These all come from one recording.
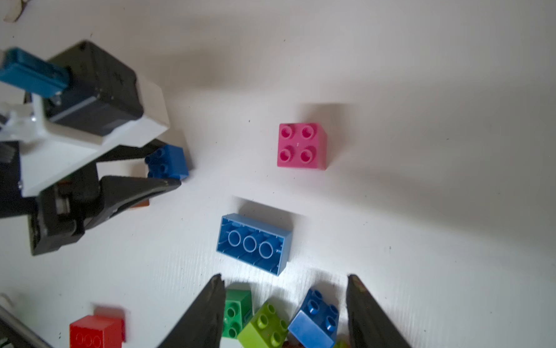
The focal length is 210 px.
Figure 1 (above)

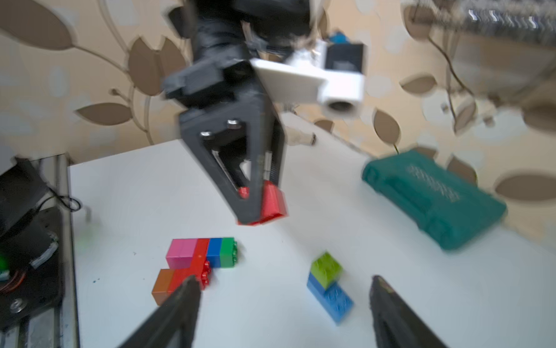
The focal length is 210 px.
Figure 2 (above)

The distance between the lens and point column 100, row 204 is 43.7 cm.
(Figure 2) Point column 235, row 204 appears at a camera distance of 15.7 cm.
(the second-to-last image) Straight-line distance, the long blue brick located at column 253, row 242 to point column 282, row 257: 2.9 cm.
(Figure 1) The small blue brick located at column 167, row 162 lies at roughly 21.3 cm from the camera.
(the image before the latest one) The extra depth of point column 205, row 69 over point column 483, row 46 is 8.1 cm.
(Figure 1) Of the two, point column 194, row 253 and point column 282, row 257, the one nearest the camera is point column 282, row 257.
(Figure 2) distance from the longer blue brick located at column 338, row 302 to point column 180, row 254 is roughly 23.9 cm
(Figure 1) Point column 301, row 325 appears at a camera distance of 15.9 cm.
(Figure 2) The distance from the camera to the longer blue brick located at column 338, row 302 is 29.1 cm.
